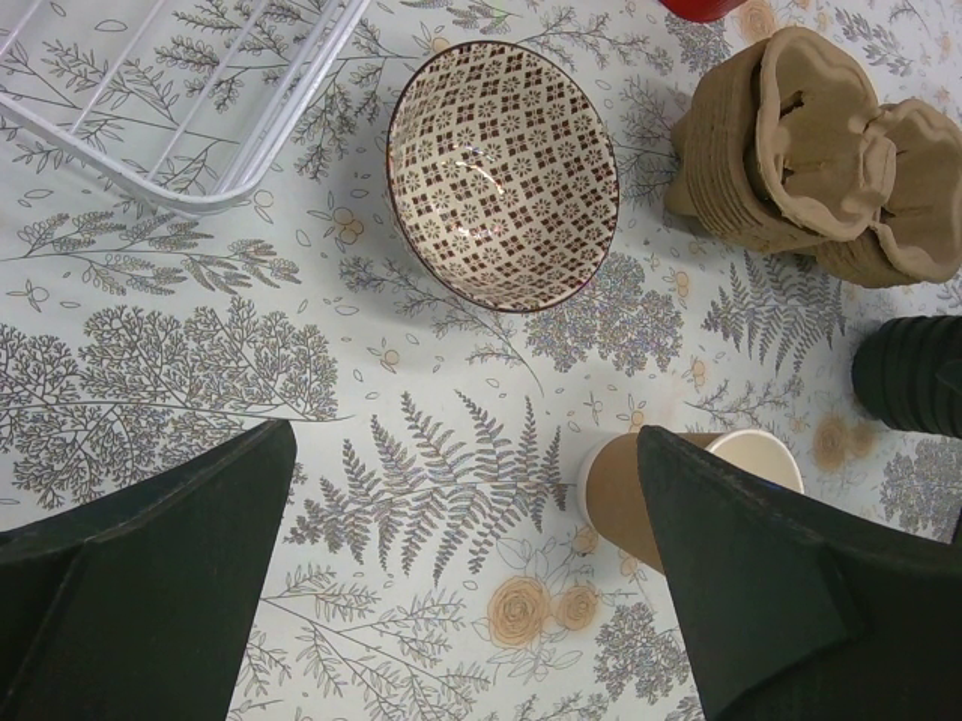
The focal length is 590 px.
How far are the pincers' tips from the patterned bowl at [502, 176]? Answer in millimetres. 197 mm.
Which way is the cup at [609, 484] from the fingertips, left or right, and how far? Answer in millimetres. 75 mm right to line up with the cup at [609, 484].
By how much, and which way, is the floral table cover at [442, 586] off to the side of the gripper? Answer in millimetres. 13 mm left to line up with the floral table cover.
What's the depth of the floral table cover in this frame? Answer in millimetres. Roughly 308 mm from the viewpoint.
